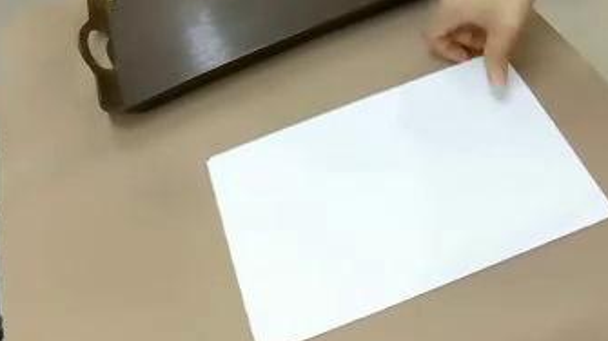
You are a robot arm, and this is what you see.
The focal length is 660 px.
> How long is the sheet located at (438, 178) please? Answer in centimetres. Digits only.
29.6
